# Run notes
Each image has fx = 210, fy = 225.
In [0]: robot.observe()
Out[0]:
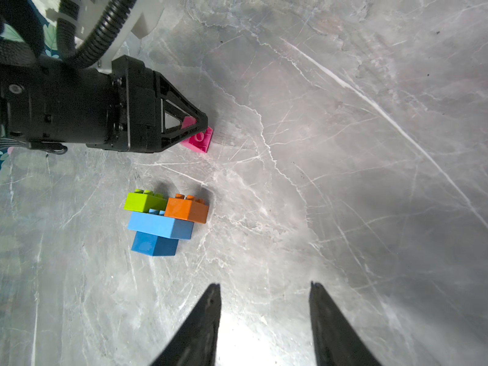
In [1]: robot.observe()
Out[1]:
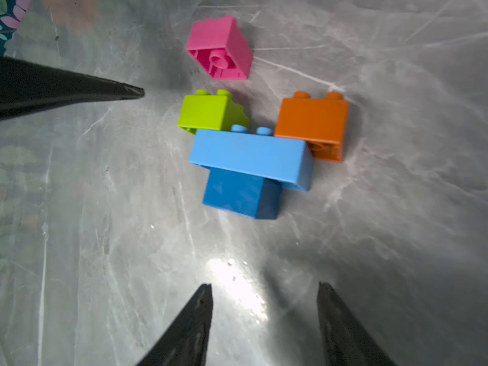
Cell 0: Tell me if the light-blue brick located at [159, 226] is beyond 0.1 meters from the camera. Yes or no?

Yes

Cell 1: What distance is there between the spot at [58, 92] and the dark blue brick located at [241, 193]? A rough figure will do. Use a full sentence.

The 3D distance between the spot at [58, 92] and the dark blue brick located at [241, 193] comes to 0.10 meters.

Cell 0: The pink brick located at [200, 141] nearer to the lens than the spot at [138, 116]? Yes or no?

No

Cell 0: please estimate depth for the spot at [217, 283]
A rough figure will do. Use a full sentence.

The distance from the camera to the spot at [217, 283] is 0.21 meters.

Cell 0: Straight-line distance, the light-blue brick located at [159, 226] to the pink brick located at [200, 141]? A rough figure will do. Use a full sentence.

The light-blue brick located at [159, 226] and the pink brick located at [200, 141] sit about 0.10 meters from each other.

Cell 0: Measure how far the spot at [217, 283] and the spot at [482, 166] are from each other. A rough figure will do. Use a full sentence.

In the real scene, the spot at [217, 283] and the spot at [482, 166] are separated by 0.25 meters, point to point.

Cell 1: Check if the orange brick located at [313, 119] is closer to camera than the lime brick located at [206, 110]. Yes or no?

Yes

